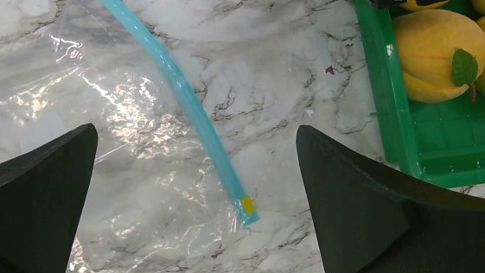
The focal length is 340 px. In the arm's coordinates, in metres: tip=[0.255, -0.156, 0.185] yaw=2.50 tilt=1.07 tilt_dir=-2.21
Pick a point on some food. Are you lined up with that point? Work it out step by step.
Food: at (430, 35)
Spot straight below the gripper: (204, 143)
Error right in the image ≈ 0.172 m
Error up in the image ≈ 0.079 m
Image right, in the arm's axes = (cos(yaw), sin(yaw)) = (cos(2.50), sin(2.50)) = (-0.801, 0.598)
Image up, in the arm's axes = (-sin(yaw), cos(yaw)) = (-0.598, -0.801)
Move = error right * image right + error up * image up = 0.172 * (-0.801, 0.598) + 0.079 * (-0.598, -0.801) = (-0.185, 0.040) m
Target = tip + move = (0.255, -0.156) + (-0.185, 0.040) = (0.070, -0.116) m
Distance to move = sqrt((-0.185)^2 + 0.040^2) = 0.189 m
Lined up (within 0.02 m)? 0.189 >= 0.02, so no
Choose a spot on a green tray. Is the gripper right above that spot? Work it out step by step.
Green tray: at (434, 141)
Spot straight below the gripper: (204, 143)
Error right in the image ≈ 0.213 m
Error up in the image ≈ 0.003 m
Image right, in the arm's axes = (cos(yaw), sin(yaw)) = (cos(2.50), sin(2.50)) = (-0.801, 0.598)
Image up, in the arm's axes = (-sin(yaw), cos(yaw)) = (-0.598, -0.801)
Move = error right * image right + error up * image up = 0.213 * (-0.801, 0.598) + 0.003 * (-0.598, -0.801) = (-0.172, 0.125) m
Target = tip + move = (0.255, -0.156) + (-0.172, 0.125) = (0.083, -0.031) m
Distance to move = sqrt((-0.172)^2 + 0.125^2) = 0.213 m
Lined up (within 0.02 m)? 0.213 >= 0.02, so no
